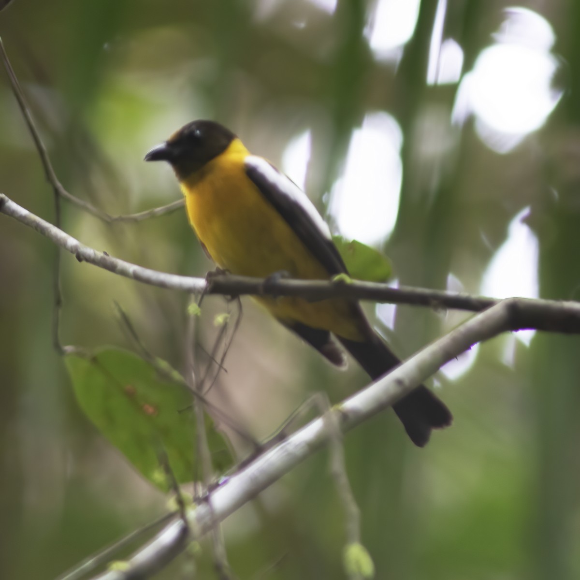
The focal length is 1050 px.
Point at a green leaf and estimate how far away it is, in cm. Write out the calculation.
Position in the image: (142, 414)
Endpoints: (68, 354), (221, 471)
Apparent span = √((221 − 68)² + (471 − 354)²) = 193 px
Actual span ≈ 6.7 cm
Distance from the camera = focal length × actual span / apparent span = 1050 × 6.7 / 193 = 36.5 cm
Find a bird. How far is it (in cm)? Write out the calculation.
Position in the image: (286, 244)
Endpoints: (177, 131), (429, 435)
Apparent span = √((429 − 177)² + (435 − 131)²) = 395 px
Actual span ≈ 17.4 cm
Distance from the camera = focal length × actual span / apparent span = 1050 × 17.4 / 395 = 46.3 cm
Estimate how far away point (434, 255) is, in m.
0.34
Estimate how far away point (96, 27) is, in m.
0.36
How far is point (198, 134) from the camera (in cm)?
48.6
